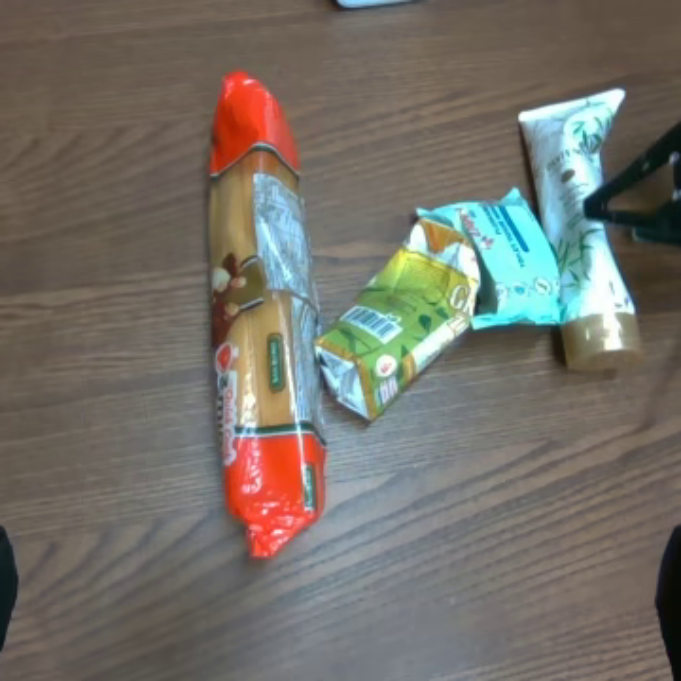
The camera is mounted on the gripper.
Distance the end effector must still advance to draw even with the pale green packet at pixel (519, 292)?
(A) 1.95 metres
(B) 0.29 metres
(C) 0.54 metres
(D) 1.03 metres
(B) 0.29 metres

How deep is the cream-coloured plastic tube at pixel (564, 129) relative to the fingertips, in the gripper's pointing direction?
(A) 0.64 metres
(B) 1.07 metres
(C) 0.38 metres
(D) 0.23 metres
(C) 0.38 metres

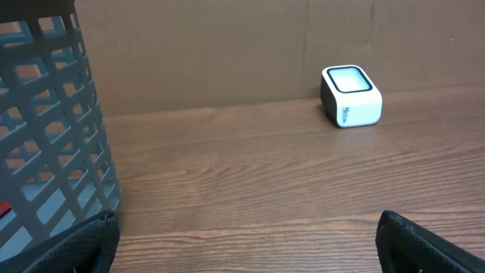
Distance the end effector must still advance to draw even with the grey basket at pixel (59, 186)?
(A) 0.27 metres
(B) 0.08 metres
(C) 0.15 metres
(B) 0.08 metres

